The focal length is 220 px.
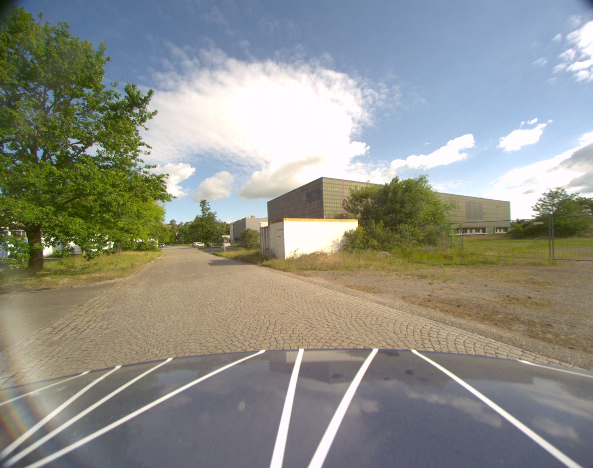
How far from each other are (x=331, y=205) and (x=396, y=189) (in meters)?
14.1

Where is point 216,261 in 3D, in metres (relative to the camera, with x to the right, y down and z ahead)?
(-6.42, 2.27, 17.83)

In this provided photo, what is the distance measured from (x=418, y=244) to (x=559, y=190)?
38.5 metres

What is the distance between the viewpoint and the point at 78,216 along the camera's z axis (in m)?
8.81

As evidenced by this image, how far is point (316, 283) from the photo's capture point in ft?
26.1

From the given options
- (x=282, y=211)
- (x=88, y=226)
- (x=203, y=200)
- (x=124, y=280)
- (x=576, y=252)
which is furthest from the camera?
(x=203, y=200)

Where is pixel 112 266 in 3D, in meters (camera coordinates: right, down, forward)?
(-11.88, 2.11, 14.46)

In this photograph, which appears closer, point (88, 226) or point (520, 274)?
point (520, 274)

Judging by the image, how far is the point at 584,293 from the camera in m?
5.31

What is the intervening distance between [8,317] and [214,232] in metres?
58.9

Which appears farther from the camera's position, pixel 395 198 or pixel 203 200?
pixel 203 200

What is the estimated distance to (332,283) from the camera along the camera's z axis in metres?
7.76

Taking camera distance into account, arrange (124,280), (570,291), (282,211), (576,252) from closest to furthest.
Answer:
(570,291)
(124,280)
(576,252)
(282,211)

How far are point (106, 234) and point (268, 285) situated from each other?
23.9ft

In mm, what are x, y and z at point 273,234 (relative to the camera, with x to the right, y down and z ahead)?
(-1523, 81, 15253)

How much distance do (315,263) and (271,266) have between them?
2544 mm

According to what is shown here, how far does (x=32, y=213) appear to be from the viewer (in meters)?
7.48

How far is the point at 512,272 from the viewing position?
828cm

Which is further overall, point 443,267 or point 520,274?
point 443,267

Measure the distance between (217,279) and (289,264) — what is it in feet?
12.6

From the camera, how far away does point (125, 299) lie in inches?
278

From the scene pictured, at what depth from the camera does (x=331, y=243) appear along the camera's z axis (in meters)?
15.2

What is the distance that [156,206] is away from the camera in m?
27.5
